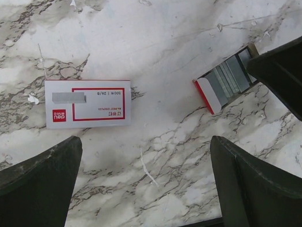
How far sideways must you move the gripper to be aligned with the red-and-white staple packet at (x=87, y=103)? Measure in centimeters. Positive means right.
-5.1
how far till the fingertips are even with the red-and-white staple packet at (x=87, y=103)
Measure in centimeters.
5.5
